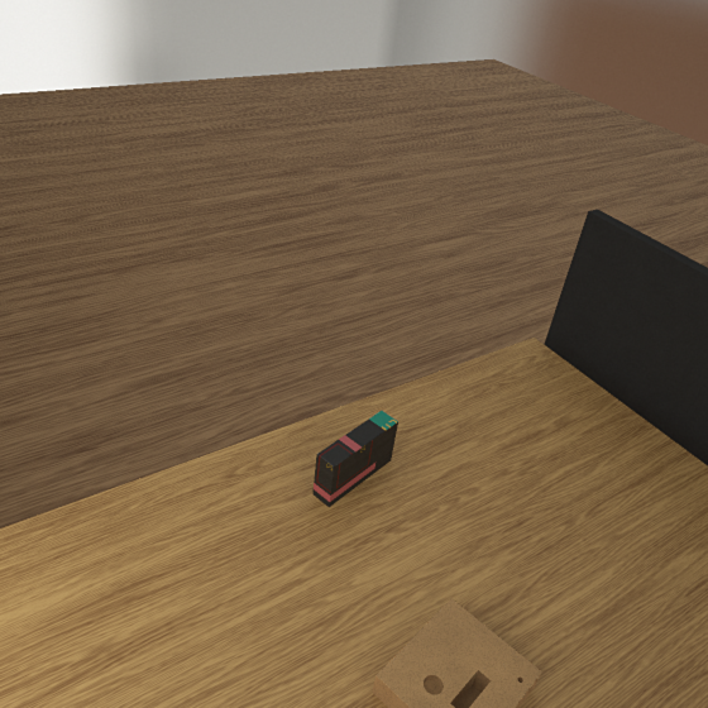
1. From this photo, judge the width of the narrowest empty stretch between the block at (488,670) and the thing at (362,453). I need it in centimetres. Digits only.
17
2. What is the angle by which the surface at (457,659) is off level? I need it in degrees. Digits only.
0
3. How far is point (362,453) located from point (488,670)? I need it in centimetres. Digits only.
25
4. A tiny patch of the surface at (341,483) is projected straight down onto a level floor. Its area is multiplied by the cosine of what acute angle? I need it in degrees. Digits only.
90
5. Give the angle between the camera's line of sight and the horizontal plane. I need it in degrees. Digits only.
37
